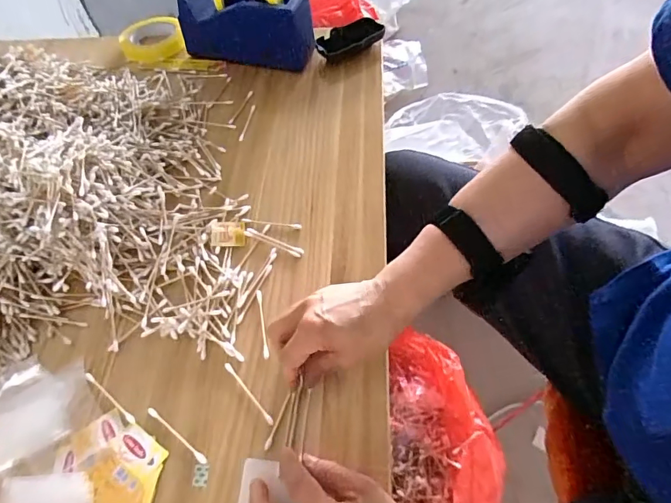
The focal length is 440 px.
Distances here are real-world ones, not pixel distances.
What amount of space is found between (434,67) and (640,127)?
1308mm

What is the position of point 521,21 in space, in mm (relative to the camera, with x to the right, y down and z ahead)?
(672, -840, 1561)

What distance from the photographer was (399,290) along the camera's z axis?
0.375 m

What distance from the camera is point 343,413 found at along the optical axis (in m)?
0.419

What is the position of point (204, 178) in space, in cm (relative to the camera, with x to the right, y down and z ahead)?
(-18.3, -10.2, 58.4)

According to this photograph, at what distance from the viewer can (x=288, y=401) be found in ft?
1.382

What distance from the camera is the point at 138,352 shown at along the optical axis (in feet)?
1.499

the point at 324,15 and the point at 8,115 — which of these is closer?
the point at 8,115

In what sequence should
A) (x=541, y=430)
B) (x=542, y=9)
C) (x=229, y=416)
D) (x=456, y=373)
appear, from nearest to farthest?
1. (x=229, y=416)
2. (x=456, y=373)
3. (x=541, y=430)
4. (x=542, y=9)

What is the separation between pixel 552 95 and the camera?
4.601 ft

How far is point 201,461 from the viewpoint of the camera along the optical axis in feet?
1.316

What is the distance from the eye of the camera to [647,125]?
31.3 centimetres

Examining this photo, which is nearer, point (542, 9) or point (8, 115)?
point (8, 115)

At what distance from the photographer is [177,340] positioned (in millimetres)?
460

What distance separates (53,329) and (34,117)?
0.326m

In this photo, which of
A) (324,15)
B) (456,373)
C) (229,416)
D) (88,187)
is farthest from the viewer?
(324,15)

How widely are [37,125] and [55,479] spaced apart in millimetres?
465

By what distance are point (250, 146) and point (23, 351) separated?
1.226 feet

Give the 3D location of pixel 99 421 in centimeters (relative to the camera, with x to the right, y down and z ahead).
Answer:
(-22.6, 16.1, 41.7)

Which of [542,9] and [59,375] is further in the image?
[542,9]

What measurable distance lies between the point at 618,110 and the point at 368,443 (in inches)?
13.26

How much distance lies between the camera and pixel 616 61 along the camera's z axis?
4.815 feet

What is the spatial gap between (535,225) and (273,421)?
286mm
